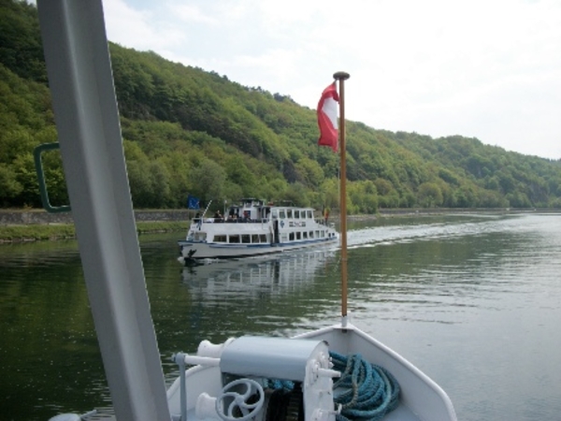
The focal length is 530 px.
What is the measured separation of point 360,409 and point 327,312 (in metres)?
11.8

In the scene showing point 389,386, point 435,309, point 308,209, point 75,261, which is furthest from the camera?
point 308,209

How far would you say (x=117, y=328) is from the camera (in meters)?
1.80

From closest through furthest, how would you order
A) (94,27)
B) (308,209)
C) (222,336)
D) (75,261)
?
(94,27) < (222,336) < (75,261) < (308,209)

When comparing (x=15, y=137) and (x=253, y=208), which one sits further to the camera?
(x=15, y=137)

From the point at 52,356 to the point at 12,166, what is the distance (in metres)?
42.6

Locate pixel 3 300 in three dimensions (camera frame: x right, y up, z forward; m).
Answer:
(-9.55, -3.11, 18.16)

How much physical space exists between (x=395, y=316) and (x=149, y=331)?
15.7 meters

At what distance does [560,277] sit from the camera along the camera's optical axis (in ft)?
82.3

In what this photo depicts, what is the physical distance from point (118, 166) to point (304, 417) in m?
3.03

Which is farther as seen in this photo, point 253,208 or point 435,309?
point 253,208

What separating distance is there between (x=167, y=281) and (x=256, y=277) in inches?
166

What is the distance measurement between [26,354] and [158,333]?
10.7 ft

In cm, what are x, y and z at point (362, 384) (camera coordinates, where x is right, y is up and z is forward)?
(88, -187, 566)

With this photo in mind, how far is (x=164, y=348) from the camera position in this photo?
41.5ft

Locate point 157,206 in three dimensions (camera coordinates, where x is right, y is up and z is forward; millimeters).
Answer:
(-15057, 515, 64562)

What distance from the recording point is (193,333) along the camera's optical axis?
14.2 metres

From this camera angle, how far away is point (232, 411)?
3.96 meters

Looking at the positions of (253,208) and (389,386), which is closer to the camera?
(389,386)

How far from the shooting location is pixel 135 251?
1.87 meters

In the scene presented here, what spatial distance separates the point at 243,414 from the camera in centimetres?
388

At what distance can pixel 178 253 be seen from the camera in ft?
112

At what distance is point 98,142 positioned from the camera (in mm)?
1796
